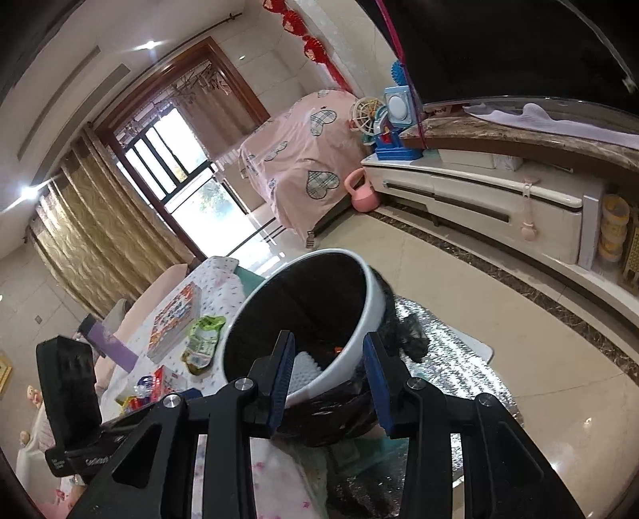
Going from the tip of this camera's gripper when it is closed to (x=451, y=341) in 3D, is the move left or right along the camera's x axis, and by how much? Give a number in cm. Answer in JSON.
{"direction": "right", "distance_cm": 24.8}

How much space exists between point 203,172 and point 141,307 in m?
2.438

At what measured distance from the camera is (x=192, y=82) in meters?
1.913

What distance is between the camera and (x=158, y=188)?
299.4 cm

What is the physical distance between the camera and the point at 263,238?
2.290 meters

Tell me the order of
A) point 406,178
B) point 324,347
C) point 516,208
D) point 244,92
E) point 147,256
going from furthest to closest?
point 147,256 > point 244,92 > point 406,178 > point 516,208 > point 324,347

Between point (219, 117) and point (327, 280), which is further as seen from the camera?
point (219, 117)

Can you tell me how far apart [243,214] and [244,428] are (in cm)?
388.6

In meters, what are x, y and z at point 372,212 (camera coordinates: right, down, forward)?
(0.288, -0.373, 1.445)

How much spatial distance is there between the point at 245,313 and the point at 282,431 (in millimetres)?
177

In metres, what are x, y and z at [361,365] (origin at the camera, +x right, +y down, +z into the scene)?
(0.028, 0.070, 0.178)

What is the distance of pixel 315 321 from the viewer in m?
0.368

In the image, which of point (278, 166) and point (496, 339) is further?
point (278, 166)

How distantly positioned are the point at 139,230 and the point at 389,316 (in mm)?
2481

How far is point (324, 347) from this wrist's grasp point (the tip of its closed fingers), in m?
0.249

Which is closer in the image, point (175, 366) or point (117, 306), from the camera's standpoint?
point (175, 366)

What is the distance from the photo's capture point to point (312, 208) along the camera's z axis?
1425 millimetres

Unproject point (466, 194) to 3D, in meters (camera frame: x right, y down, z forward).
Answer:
(0.470, -0.265, 0.691)

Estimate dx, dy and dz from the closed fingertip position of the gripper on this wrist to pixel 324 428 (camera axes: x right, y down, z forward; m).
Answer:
(-0.001, 0.094, 0.050)

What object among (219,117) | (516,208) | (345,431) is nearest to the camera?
(345,431)

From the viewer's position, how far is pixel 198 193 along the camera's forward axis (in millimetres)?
3251

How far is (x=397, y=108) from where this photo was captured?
2.960 ft

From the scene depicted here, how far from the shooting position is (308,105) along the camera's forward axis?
1396mm

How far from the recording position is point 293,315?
0.357 metres

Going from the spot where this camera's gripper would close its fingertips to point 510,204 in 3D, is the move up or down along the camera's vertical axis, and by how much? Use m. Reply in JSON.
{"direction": "up", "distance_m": 0.233}

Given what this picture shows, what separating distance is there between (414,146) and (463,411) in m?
0.934

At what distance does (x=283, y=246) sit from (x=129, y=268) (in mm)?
1691
